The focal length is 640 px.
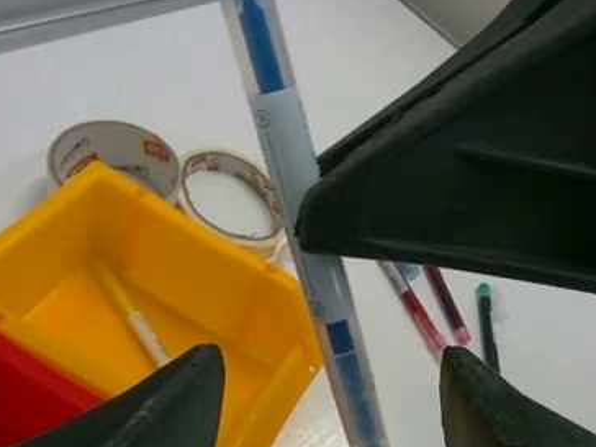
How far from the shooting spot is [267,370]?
0.404 metres

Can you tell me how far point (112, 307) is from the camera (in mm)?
412

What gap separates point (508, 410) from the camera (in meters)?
0.096

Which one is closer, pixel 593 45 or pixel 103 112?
pixel 593 45

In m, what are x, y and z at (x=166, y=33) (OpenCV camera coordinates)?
(-0.118, -0.170, 0.610)

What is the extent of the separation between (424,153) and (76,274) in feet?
1.117

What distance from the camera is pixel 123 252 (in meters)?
0.411

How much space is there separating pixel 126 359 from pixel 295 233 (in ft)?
0.970

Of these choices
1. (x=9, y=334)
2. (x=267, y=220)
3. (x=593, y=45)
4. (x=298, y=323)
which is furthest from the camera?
(x=267, y=220)

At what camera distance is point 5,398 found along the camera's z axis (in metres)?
0.318

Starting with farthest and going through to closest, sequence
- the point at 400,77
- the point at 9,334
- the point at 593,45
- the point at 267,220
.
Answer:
the point at 400,77, the point at 267,220, the point at 9,334, the point at 593,45

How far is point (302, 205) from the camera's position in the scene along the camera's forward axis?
0.125 m

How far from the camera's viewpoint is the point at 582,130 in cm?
12.9

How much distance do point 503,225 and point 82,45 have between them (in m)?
0.510

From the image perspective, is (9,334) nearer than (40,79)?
Yes

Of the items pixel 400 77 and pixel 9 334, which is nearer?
pixel 9 334

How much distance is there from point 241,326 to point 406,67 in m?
0.417

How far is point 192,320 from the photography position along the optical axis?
41.6cm

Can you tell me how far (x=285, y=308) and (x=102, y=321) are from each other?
4.64 inches

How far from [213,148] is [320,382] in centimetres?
20.3

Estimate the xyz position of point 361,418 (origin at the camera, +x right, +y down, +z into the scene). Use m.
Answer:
(0.014, 0.044, 0.139)

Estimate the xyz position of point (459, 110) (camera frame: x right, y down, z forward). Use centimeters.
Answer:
(3.1, -2.2, 12.4)

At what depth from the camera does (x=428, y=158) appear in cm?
12.5
